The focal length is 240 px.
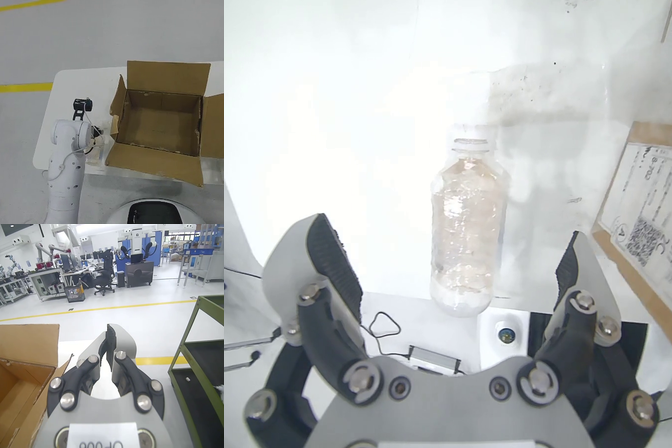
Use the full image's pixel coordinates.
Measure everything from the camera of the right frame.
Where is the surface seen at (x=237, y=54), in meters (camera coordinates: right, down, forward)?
(-0.222, -0.178, 0.229)

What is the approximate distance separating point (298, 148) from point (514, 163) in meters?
0.236

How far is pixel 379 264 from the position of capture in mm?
308

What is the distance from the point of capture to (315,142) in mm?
256

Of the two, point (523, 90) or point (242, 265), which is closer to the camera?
point (523, 90)

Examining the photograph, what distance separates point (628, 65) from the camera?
17.1 centimetres

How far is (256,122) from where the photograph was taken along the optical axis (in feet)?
0.847

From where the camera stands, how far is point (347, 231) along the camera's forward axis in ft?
0.977

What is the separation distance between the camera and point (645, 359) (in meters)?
0.615

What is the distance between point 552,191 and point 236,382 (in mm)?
2907

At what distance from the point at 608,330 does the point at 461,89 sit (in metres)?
0.208

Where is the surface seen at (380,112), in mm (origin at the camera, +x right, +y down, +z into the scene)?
(-66, -110, 230)

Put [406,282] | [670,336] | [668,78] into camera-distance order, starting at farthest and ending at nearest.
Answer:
[406,282] > [668,78] > [670,336]

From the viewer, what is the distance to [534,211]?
0.236 meters

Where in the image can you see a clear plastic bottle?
[466, 225]

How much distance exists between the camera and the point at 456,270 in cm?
22.0

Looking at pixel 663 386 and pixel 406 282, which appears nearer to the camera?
pixel 406 282

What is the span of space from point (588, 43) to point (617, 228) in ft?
0.489
